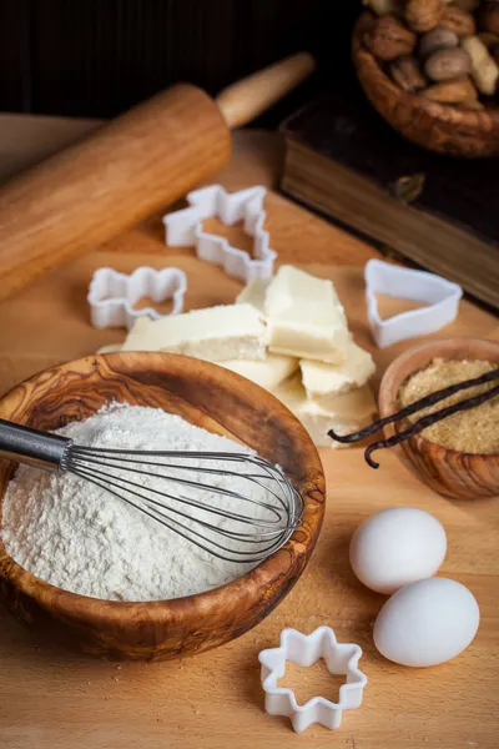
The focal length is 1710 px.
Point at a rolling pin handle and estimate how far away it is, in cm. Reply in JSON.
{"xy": [263, 89], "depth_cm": 126.8}
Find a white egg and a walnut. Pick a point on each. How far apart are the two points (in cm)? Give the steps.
White egg: pixel (427, 623), depth ≈ 95.3 cm
Walnut: pixel (389, 39), depth ≈ 117.0 cm
Offset across the image ≈ 36.8 cm
Depth offset = 117.0 − 95.3 = 21.7 cm
Distance = √(offset across the image² + depth offset²) = √(36.8² + 21.7²) = 42.7 cm
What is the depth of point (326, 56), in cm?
134.8
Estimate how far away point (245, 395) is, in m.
1.023
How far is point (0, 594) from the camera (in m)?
0.923
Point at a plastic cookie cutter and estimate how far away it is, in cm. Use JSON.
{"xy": [228, 215], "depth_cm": 125.0}
